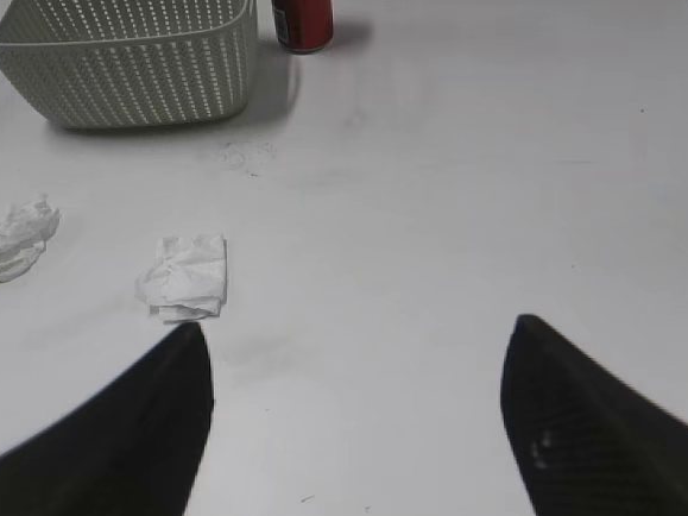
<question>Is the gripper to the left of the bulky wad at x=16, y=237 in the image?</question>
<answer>nope</answer>
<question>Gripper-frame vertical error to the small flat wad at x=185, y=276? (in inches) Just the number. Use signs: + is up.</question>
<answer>-4.1</answer>
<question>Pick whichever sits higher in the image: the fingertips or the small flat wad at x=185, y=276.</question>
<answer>the small flat wad at x=185, y=276</answer>
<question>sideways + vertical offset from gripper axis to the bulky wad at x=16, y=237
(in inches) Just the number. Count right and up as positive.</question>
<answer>-9.1, -3.5</answer>
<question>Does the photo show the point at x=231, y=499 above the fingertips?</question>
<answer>nope</answer>
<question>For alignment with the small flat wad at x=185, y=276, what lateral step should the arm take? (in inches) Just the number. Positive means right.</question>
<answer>-4.3</answer>
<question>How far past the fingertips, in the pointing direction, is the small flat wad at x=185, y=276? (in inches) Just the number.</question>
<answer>9.6</answer>
